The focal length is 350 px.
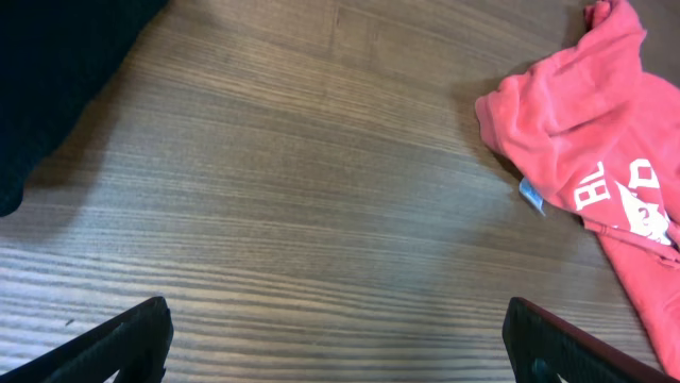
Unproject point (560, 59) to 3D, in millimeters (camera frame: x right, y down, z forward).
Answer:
(224, -136, 348)

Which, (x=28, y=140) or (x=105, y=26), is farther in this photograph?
(x=105, y=26)

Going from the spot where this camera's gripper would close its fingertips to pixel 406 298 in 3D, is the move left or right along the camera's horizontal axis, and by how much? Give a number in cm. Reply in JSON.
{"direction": "right", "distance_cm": 5.4}

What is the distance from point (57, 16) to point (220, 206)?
13.3 centimetres

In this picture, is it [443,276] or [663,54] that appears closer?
[443,276]

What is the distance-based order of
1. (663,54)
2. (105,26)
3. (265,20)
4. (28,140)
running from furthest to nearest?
1. (663,54)
2. (265,20)
3. (105,26)
4. (28,140)

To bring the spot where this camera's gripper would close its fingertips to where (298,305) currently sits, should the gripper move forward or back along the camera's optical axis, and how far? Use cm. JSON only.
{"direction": "forward", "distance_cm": 15.2}

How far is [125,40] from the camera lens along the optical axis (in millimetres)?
211

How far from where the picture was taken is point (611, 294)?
36.0 centimetres

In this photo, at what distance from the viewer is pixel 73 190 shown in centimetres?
20.8

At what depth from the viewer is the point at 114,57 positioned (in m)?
0.207

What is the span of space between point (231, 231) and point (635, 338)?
433mm

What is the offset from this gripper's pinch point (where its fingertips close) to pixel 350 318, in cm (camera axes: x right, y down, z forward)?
(0.8, 6.1, 16.4)

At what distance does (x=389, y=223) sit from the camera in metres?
0.279

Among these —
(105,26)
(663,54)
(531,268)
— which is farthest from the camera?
(663,54)

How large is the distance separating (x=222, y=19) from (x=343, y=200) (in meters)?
0.160

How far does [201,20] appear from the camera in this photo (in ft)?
0.803

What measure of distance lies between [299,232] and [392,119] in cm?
12.3

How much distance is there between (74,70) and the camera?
7.22 inches

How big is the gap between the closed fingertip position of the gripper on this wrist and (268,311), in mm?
160

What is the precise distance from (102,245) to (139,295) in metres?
0.038

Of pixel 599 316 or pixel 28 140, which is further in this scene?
pixel 599 316

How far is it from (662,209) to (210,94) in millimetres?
473

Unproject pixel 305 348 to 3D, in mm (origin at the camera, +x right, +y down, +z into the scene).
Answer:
(-25, 111, 246)

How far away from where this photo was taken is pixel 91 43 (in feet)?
0.625

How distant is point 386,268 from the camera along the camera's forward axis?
0.274 m

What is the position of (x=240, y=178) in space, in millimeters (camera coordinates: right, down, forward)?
(-70, -10, 243)
